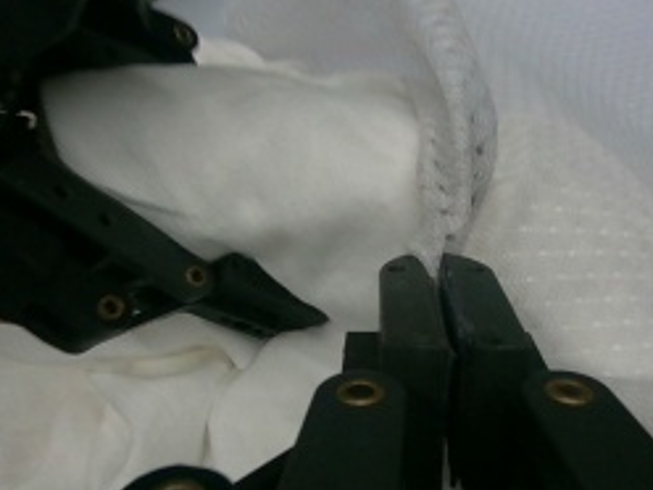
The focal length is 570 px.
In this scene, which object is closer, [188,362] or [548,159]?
[188,362]

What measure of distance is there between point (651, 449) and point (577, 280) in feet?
0.57

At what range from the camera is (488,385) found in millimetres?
77

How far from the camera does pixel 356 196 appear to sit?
152 millimetres

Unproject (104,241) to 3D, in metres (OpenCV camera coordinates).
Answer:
(-0.049, -0.001, 0.131)

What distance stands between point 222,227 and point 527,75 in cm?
19.1

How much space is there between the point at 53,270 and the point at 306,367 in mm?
86

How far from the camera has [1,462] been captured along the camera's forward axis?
0.612 ft

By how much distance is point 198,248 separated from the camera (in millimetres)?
165

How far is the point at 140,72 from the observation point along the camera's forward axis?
0.505 feet

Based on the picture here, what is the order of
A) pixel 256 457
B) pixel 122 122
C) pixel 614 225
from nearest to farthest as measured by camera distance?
pixel 122 122 < pixel 256 457 < pixel 614 225

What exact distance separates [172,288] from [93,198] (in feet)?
0.10

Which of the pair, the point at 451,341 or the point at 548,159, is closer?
the point at 451,341

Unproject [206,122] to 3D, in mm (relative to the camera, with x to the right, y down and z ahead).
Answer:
(-31, -32, 155)

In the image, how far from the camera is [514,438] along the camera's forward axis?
75 millimetres

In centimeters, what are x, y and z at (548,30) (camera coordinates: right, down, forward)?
(11.5, -11.1, 28.9)

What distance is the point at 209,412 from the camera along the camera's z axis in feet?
0.64

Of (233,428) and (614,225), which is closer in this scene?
(233,428)

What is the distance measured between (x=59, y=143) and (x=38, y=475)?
10.9 centimetres

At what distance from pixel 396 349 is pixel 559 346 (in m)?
0.15

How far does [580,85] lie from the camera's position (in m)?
0.27

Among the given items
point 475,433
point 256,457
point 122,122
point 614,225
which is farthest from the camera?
point 614,225

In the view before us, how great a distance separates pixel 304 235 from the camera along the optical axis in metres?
0.16
